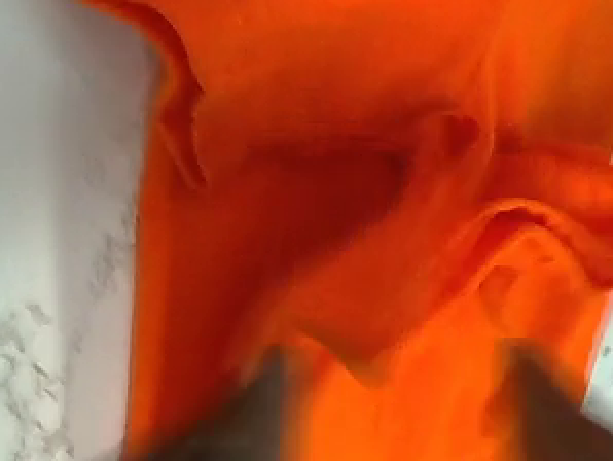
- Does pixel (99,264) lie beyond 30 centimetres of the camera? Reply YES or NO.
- NO
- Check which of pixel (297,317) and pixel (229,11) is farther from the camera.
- pixel (297,317)
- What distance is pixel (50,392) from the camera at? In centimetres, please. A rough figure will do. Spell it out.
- nineteen centimetres
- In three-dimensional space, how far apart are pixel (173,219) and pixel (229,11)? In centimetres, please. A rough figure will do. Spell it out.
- five centimetres
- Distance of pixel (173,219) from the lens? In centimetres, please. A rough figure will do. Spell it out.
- nineteen centimetres
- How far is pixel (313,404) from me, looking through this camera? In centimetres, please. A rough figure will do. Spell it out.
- twenty-one centimetres
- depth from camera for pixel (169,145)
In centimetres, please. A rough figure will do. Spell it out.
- eighteen centimetres
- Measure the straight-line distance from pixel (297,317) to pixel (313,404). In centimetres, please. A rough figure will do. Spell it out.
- three centimetres
